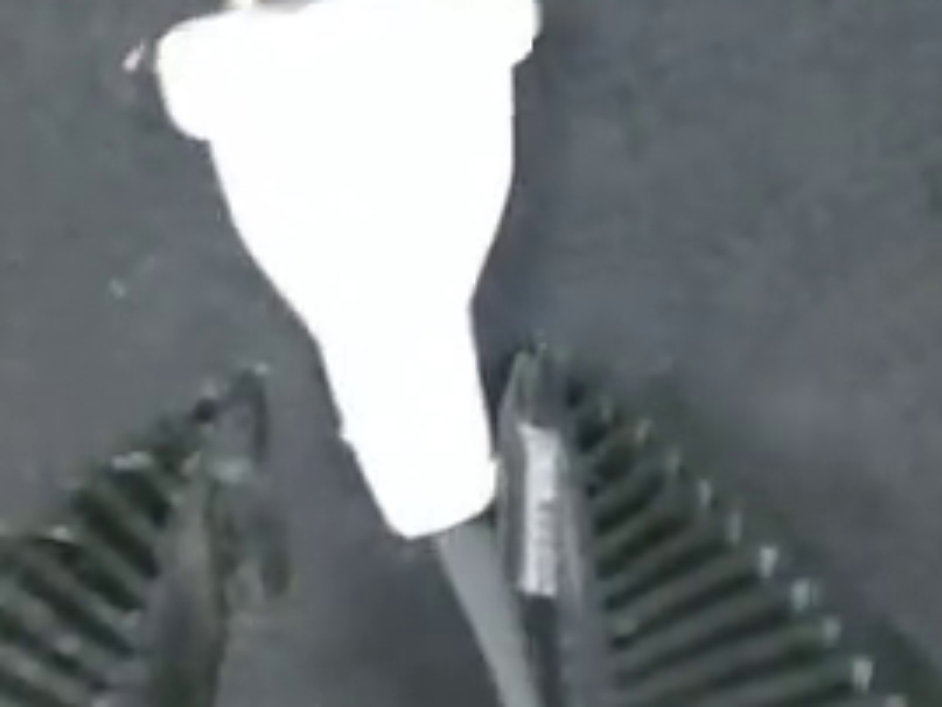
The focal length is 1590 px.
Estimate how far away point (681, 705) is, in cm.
9.2
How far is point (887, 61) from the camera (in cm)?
10.7
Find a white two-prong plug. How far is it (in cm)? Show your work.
Pixel: (355, 124)
Endpoints: (177, 121), (511, 152)
Span in the image = √((511 − 177)² + (152 − 121)²) = 335 px
Actual span ≈ 2.4 cm
Distance from the camera = focal length × actual span ÷ span in the image = 1590 × 2.4 ÷ 335 = 11.4 cm
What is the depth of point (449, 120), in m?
0.106
